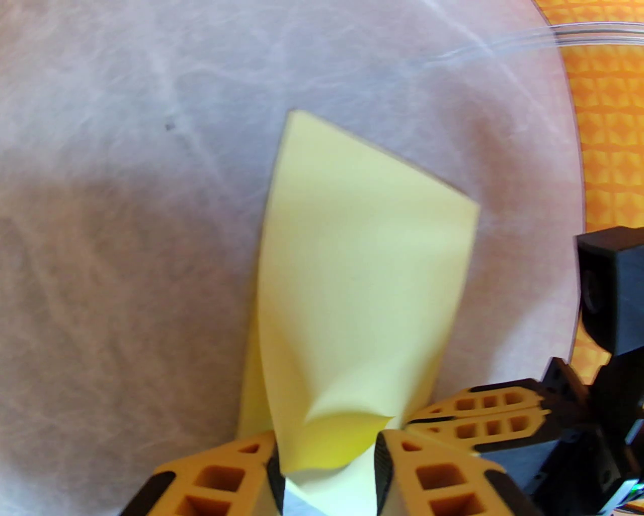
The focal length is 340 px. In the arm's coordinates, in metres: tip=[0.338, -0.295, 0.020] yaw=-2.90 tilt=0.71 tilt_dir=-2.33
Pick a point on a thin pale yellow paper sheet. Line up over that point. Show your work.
Thin pale yellow paper sheet: at (368, 242)
Spot straight below the gripper: (284, 413)
Error right in the image ≈ 0.032 m
Error up in the image ≈ 0.053 m
Image right, in the arm's axes = (cos(yaw), sin(yaw)) = (cos(-2.90), sin(-2.90)) = (-0.971, -0.239)
Image up, in the arm's axes = (-sin(yaw), cos(yaw)) = (0.239, -0.971)
Move = error right × image right + error up × image up = 0.032 × (-0.971, -0.239) + 0.053 × (0.239, -0.971) = (-0.018, -0.059) m
New position = tip + move = (0.338, -0.295) + (-0.018, -0.059) = (0.320, -0.354) m
Distance to move = √((-0.018)² + (-0.059)²) = 0.062 m
Lined up before the move (within 0.02 m)? 0.062 ≥ 0.02, so no
